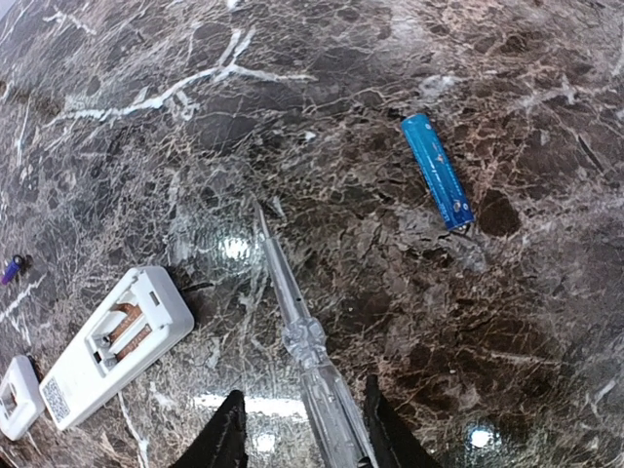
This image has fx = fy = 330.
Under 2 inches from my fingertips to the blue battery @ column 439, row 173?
Nope.
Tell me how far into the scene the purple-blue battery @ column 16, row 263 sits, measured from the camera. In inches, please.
About 7.8 inches.
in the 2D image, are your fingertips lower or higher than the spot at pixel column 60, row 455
Higher.
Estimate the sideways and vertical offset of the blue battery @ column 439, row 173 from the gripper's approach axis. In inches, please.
Right 1.8 inches and up 2.4 inches.
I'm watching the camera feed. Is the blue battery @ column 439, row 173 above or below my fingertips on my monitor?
Above.
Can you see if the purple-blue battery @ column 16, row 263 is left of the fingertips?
Yep.
